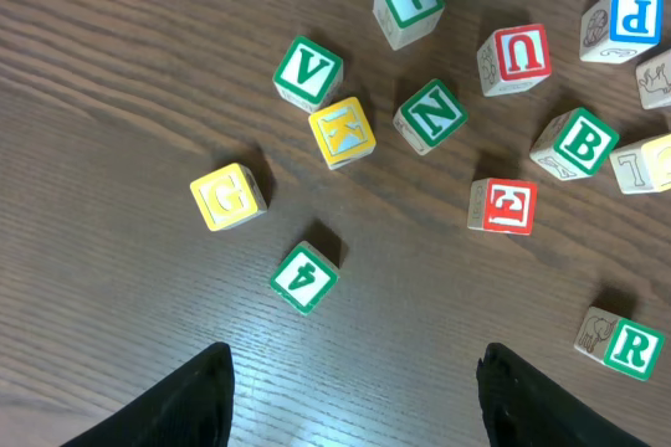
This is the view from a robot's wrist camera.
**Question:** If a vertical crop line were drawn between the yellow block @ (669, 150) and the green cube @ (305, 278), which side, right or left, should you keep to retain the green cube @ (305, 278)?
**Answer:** left

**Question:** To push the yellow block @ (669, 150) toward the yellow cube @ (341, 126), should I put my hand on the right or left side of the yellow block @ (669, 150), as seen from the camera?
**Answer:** right

